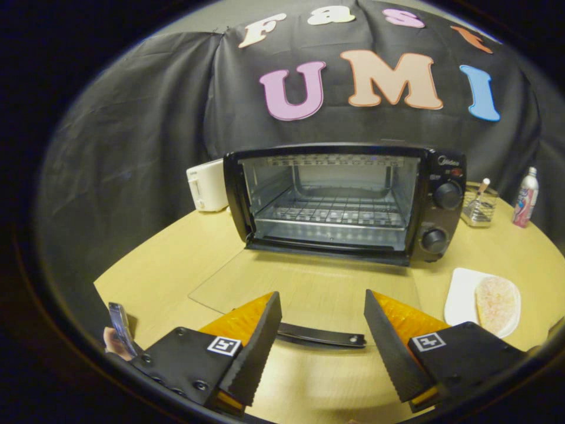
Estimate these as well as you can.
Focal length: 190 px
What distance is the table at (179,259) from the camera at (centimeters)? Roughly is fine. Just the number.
39
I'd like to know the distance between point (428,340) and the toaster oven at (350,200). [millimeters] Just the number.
416
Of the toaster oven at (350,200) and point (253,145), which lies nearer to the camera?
toaster oven at (350,200)
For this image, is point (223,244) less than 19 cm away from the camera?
nope
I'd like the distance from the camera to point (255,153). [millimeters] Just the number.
269
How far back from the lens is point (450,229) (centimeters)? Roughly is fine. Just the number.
20
